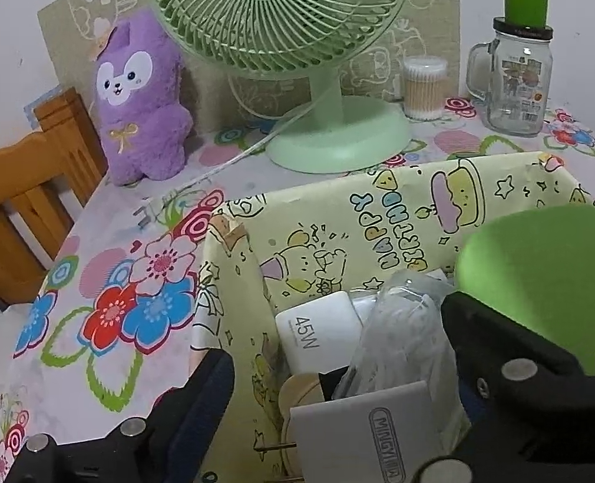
So is point [428, 397] further from the camera than 20 cm, would you say? Format: JSON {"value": false}
Tell which is farther away: point [523, 409] or point [485, 76]. Format: JSON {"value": "point [485, 76]"}
Say how far point [227, 117] is from point [171, 326]. Give it in cm. Format: JSON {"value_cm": 34.1}
